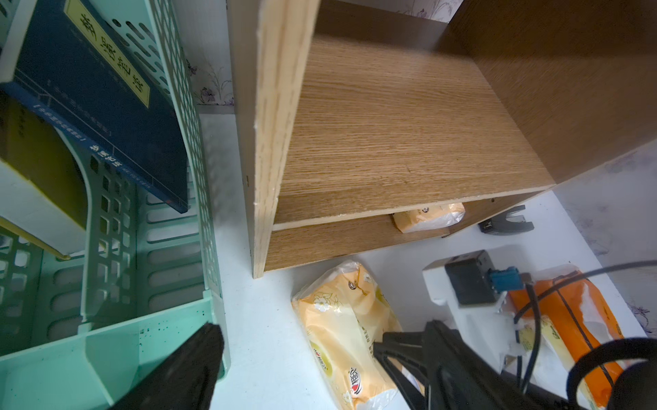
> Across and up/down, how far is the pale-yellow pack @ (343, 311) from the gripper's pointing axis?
0.020 metres right / 0.126 metres down.
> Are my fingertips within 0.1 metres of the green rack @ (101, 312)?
No.
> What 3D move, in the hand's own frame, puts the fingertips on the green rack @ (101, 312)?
0.180 metres left / 0.070 metres down / 0.065 metres forward.
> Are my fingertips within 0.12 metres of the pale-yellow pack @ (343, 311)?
No.
